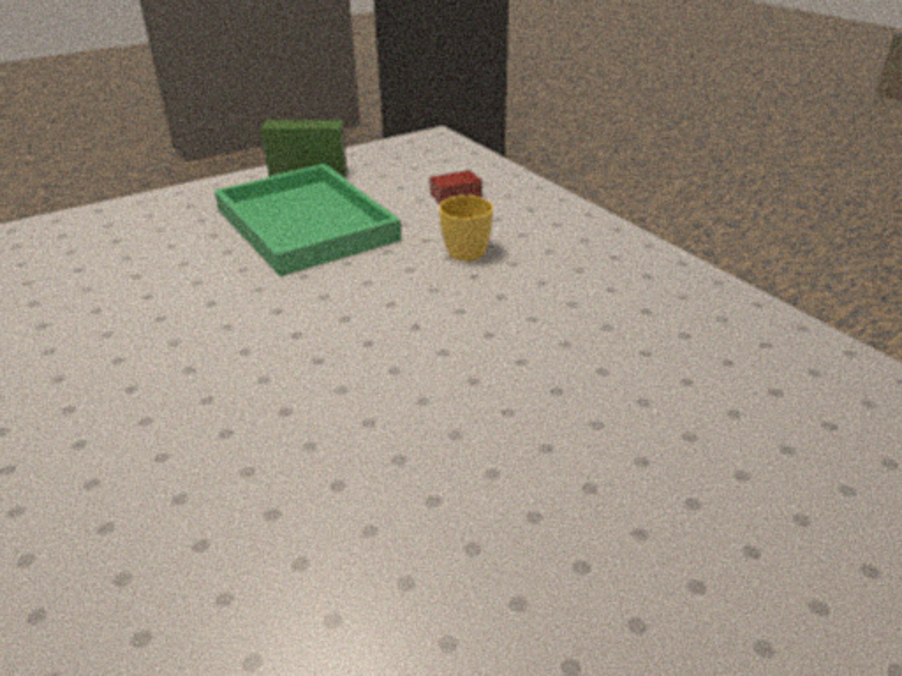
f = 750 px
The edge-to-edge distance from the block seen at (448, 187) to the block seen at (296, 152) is 11.1 cm.
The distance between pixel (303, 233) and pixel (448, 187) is 16.8 cm.
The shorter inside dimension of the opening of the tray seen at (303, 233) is 11.9 cm.
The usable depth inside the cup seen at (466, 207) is 4.6 cm.
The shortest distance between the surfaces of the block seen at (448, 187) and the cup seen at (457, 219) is 8.8 cm.
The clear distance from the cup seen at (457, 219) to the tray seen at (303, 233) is 4.5 cm.
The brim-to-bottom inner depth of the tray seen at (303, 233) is 1.8 cm.
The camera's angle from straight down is 56 degrees.
